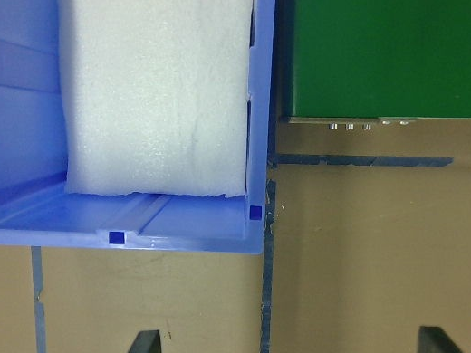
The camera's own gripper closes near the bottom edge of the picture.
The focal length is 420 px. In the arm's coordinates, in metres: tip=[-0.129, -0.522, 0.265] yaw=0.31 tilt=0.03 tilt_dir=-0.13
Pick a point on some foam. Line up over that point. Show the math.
Foam: at (155, 39)
Going straight down, the gripper lands at: (267, 245)
Error right in the image ≈ -0.091 m
Error up in the image ≈ 0.162 m
Image right, in the arm's axes = (cos(yaw), sin(yaw)) = (cos(0.31), sin(0.31)) = (0.952, 0.305)
Image up, in the arm's axes = (-sin(yaw), cos(yaw)) = (-0.305, 0.952)
Move = error right · image right + error up · image up = -0.091 · (0.952, 0.305) + 0.162 · (-0.305, 0.952) = (-0.136, 0.126) m
Goal = tip + move = (-0.129, -0.522) + (-0.136, 0.126) = (-0.265, -0.396) m
Distance to move = √((-0.136)² + 0.126²) = 0.185 m
Already lined up (within 0.02 m)? 0.185 ≥ 0.02, so no
